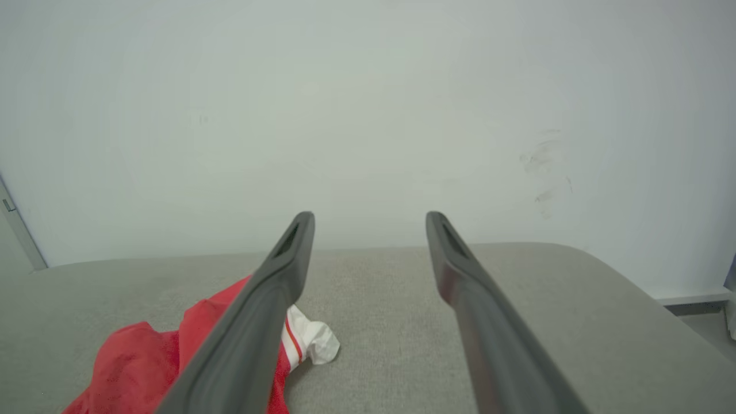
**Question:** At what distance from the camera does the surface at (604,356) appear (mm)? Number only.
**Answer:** 262

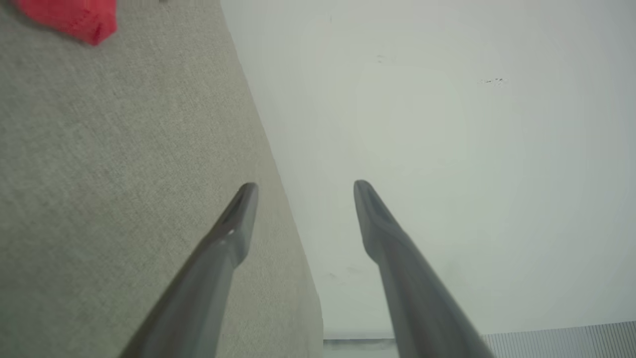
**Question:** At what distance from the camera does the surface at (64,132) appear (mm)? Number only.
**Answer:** 129

